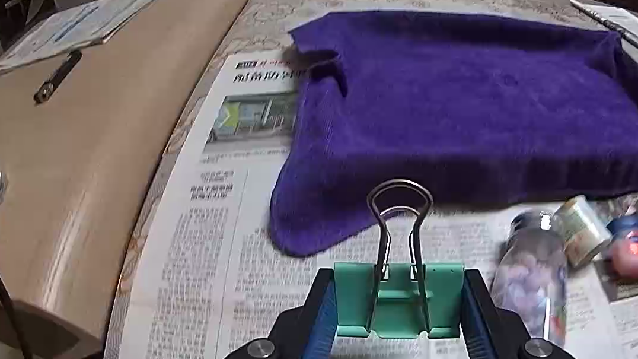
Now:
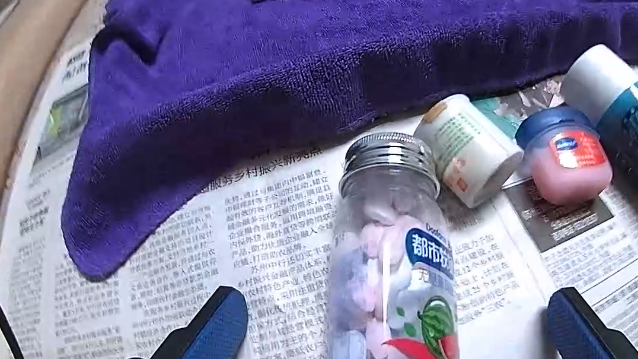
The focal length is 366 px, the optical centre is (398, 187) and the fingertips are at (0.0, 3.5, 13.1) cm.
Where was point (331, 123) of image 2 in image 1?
[501, 195]
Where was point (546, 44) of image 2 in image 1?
[632, 170]
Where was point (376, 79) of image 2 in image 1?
[531, 174]
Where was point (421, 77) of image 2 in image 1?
[557, 178]
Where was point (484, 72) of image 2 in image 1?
[594, 182]
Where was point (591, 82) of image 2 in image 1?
out of view
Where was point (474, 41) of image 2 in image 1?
[592, 162]
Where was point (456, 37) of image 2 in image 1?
[583, 158]
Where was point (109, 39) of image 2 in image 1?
[324, 74]
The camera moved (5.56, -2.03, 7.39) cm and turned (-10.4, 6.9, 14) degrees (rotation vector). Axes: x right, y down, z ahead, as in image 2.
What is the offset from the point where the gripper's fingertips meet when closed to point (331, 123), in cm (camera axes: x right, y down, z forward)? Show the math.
Match in image 1: (501, 195)
Lens distortion: small
Corrected for the turn = (501, 195) rotated by (10.4, -6.9, -14) degrees = (447, 109)
Parallax in x = 447 − 331 = 116 px
Pixels from centre = 447 − 398 = 49 px
Depth = (focal length × move right − pixels from centre × move ahead) / parallax = (366 × 5.56 − 49 × 7.39) / 116 = (2034.96 − 362.11) / 116 = 1672.85 / 116 = 14.4 cm
Right of the camera = (x − centre x) × depth / focal length = (331 − 398) × 14.4 / 366 = -2.6 cm
Down from the camera = (y − centre y) × depth / focal length = (123 − 187) × 14.4 / 366 = -2.5 cm
From the fingertips = (right, down, depth) − fingertips = (-2.6, -2.5, 14.4) − (0.0, 3.5, 13.1) = (-2.6, -6.0, 1.3) cm
Would the fingertips close on that exact spot? no
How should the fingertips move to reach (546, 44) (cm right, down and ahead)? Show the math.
Match in image 1: (632, 170)
Lens distortion: too large to triangulate
Depth ≈ 15.6 cm
Right of the camera ≈ 7.2 cm
Down from the camera ≈ -6.9 cm
From the fingertips = (right, down, depth) − fingertips = (7.2, -6.9, 15.6) − (0.0, 3.5, 13.1) = (7.2, -10.4, 2.5) cm
Would the fingertips close on that exact spot? no
